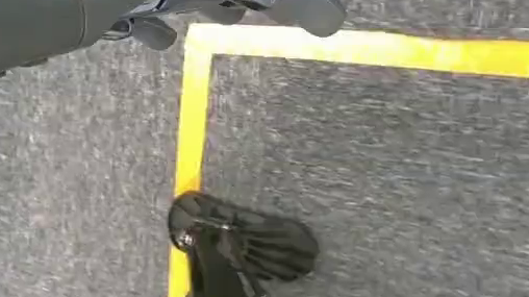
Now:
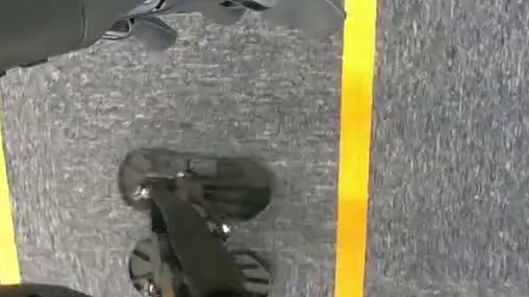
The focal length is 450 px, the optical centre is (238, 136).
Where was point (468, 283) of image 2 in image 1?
out of view
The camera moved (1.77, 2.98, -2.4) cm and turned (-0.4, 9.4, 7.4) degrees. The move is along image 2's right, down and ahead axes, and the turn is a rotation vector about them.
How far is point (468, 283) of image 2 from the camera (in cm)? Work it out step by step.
In image 1: out of view, so can't triangulate
Estimated depth ≈ 26.9 cm
